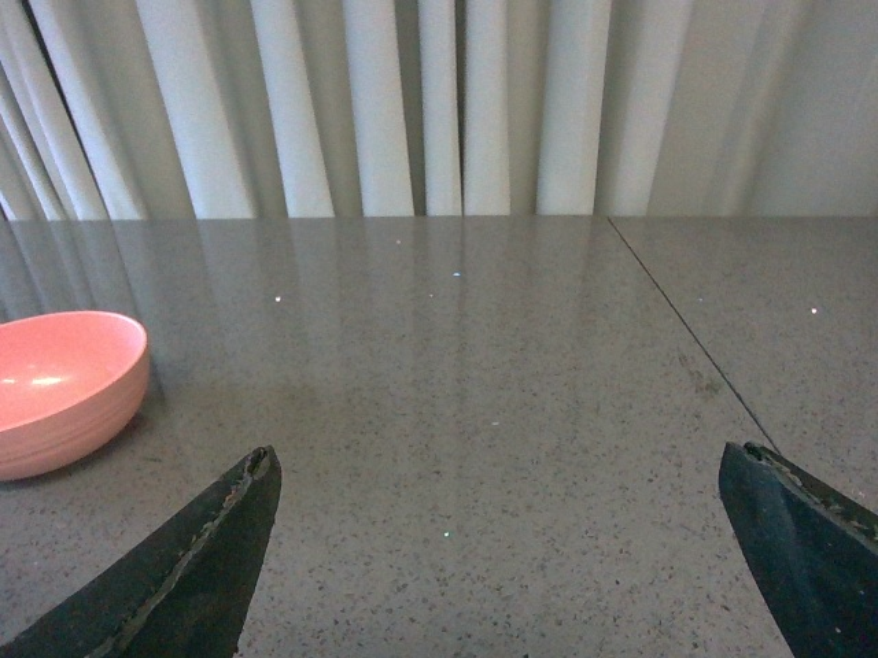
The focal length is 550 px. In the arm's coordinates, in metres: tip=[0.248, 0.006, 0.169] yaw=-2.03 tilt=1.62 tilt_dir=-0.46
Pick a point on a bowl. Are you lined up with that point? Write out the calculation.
Bowl: pixel (74, 369)
Where the gripper would land if lowered vertically: below the picture
Error right in the picture ~ -0.270 m
Error up in the picture ~ 0.247 m
Picture right, in the arm's axes = (cos(yaw), sin(yaw)) = (cos(-2.03), sin(-2.03)) = (-0.443, -0.896)
Picture up, in the arm's axes = (-sin(yaw), cos(yaw)) = (0.896, -0.443)
Move = error right * picture right + error up * picture up = -0.270 * (-0.443, -0.896) + 0.247 * (0.896, -0.443) = (0.341, 0.132) m
New position = tip + move = (0.248, 0.006) + (0.341, 0.132) = (0.589, 0.138) m
Distance to move = sqrt(0.341**2 + 0.132**2) = 0.366 m
Lined up (within 0.02 m)? 0.366 >= 0.02, so no
